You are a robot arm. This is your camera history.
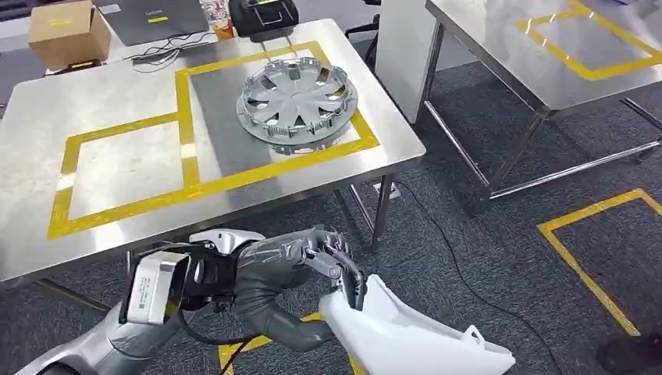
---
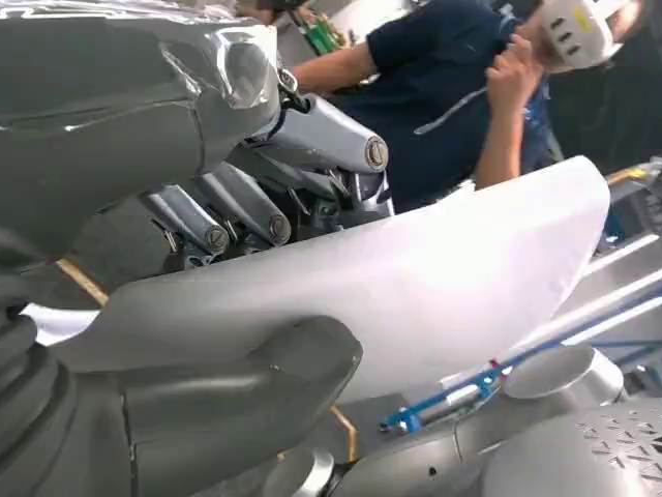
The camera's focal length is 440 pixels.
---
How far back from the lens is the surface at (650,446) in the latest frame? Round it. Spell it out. thirteen centimetres
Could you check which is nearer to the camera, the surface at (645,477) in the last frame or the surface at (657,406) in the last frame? the surface at (645,477) in the last frame
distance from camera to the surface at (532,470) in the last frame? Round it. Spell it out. fourteen centimetres
